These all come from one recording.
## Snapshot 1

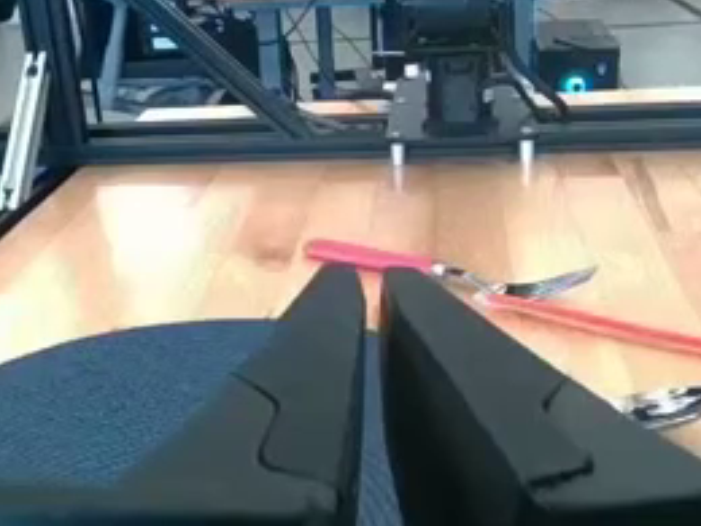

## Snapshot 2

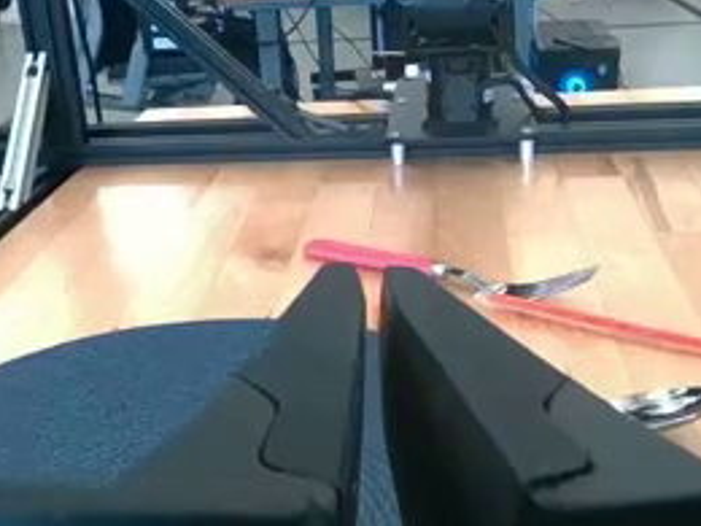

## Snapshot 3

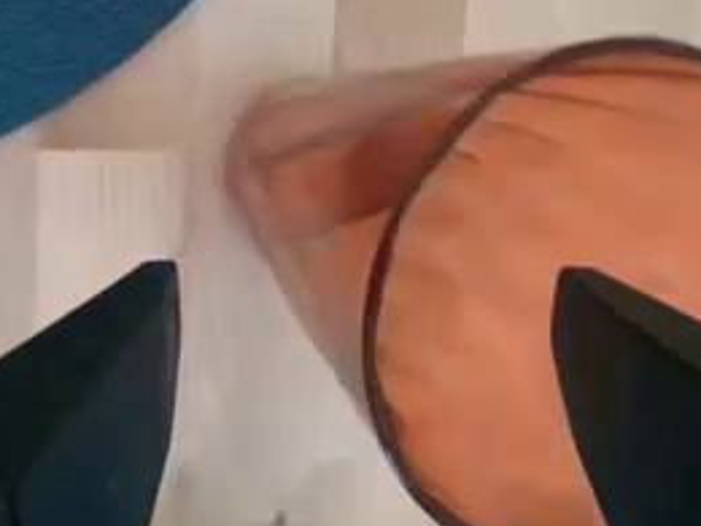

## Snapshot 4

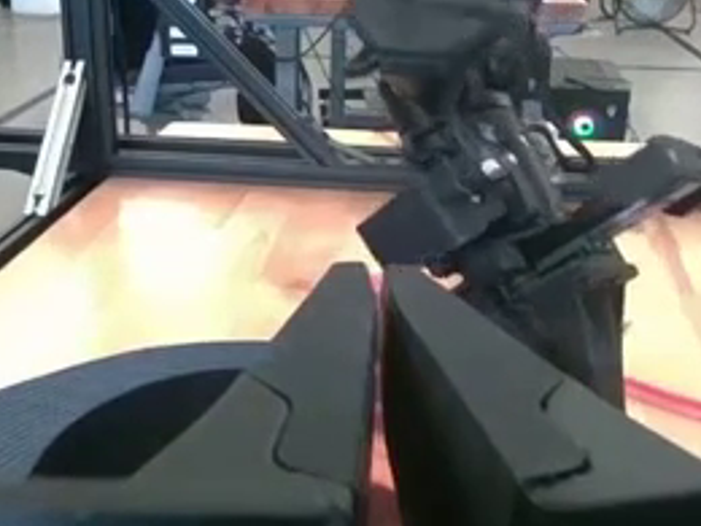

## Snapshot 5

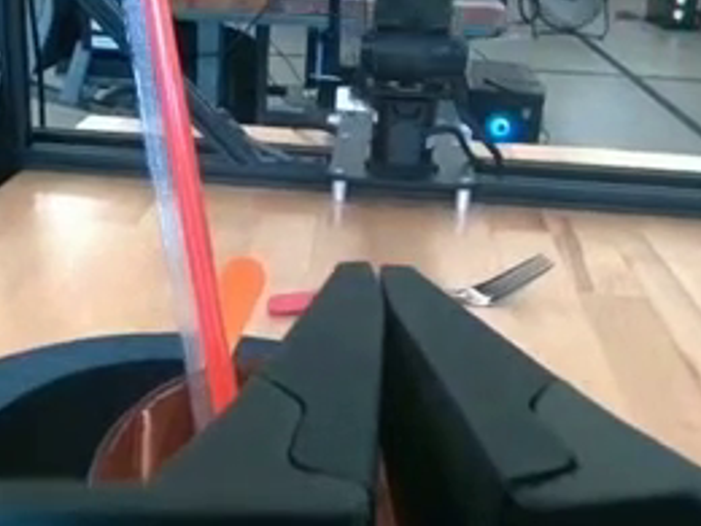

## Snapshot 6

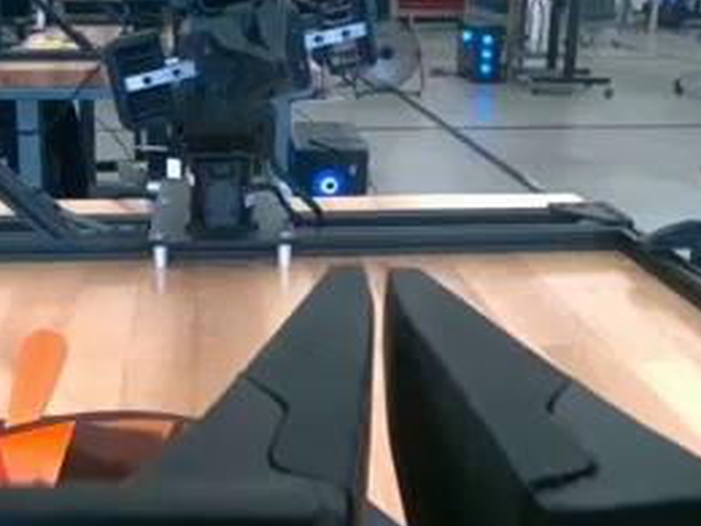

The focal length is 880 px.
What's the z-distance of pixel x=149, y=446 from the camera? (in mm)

Seen from the camera, pixel x=149, y=446 lies at a depth of 519 millimeters.

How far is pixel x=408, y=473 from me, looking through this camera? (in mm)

The distance from the camera to pixel x=408, y=473 comes out to 94 millimeters.

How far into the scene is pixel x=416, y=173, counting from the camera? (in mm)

The depth of pixel x=416, y=173 is 3872 millimeters.

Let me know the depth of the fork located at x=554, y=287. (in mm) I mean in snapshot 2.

Along the camera's viewing axis, the fork located at x=554, y=287 is 568 millimeters out.

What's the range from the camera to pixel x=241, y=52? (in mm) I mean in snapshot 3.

Pixel x=241, y=52 has a depth from the camera of 279 millimeters.

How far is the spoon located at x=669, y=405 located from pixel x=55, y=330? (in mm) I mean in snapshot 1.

The 3D distance between the spoon located at x=669, y=405 and pixel x=55, y=330 comes to 363 millimeters.

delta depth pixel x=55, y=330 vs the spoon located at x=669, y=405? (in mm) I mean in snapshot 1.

From the viewpoint, pixel x=55, y=330 is farther than the spoon located at x=669, y=405 by approximately 108 millimeters.

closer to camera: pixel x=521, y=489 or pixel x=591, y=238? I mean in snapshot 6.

Of pixel x=521, y=489 and pixel x=591, y=238, the lower depth value goes to pixel x=521, y=489.

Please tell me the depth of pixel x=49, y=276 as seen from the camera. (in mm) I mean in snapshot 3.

Measured from the camera, pixel x=49, y=276 is 270 millimeters away.

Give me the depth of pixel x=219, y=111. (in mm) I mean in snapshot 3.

The distance from the camera to pixel x=219, y=111 comes out to 280 millimeters.

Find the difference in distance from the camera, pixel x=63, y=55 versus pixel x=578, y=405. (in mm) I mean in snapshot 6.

Behind pixel x=578, y=405, at a greater camera distance, sits pixel x=63, y=55, by 2269 millimeters.

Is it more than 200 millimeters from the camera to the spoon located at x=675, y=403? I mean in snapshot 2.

yes

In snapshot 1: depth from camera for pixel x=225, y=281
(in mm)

The picture puts pixel x=225, y=281 at a depth of 605 millimeters.

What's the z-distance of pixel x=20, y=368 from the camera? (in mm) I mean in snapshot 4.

The distance from the camera to pixel x=20, y=368 comes out to 533 millimeters.

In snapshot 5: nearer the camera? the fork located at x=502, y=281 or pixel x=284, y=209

Between the fork located at x=502, y=281 and pixel x=284, y=209, the one that comes first in depth is the fork located at x=502, y=281.

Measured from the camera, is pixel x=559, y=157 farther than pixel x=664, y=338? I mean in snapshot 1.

yes

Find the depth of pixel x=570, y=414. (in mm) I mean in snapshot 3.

The distance from the camera to pixel x=570, y=414 comes out to 105 millimeters.

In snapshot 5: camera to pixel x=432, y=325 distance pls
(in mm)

The depth of pixel x=432, y=325 is 88 millimeters.

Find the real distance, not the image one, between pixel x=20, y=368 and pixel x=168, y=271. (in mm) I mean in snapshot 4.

The straight-line distance between pixel x=20, y=368 and pixel x=168, y=271 is 164 millimeters.

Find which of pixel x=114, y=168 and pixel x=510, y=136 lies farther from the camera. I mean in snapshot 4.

For pixel x=114, y=168 versus pixel x=510, y=136, the deeper object is pixel x=114, y=168.

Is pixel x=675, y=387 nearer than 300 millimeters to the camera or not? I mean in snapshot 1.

no

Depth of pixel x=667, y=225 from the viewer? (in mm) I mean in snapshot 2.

The range from the camera to pixel x=667, y=225 is 648 millimeters.

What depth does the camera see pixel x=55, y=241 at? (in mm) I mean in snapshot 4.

Pixel x=55, y=241 appears at a camera distance of 712 millimeters.

